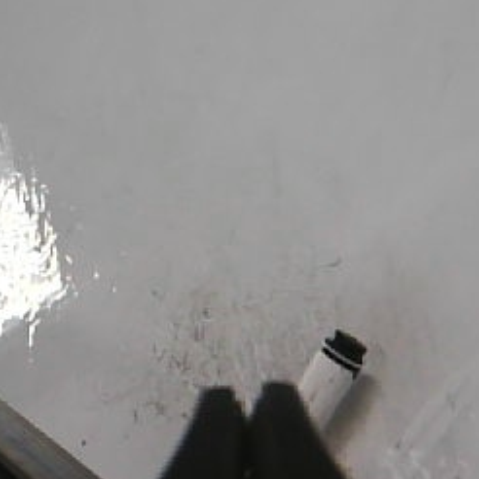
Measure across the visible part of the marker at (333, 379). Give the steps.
Physical size ≈ 1.9 cm
Edge pixels: (307, 363), (350, 390)
Size in pixels = √((350 − 307)² + (390 − 363)²) = 51 px
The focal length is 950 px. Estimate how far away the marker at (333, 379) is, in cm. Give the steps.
Distance = focal length × physical size / size in pixels = 950 × 1.9 / 51 = 35.4 cm
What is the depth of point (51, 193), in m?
0.537
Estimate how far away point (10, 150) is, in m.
0.588
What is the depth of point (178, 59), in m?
0.502
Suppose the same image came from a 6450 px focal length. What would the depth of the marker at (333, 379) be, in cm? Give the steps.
Distance = focal length × physical size / size in pixels = 6450 × 1.9 / 51 = 240.3 cm
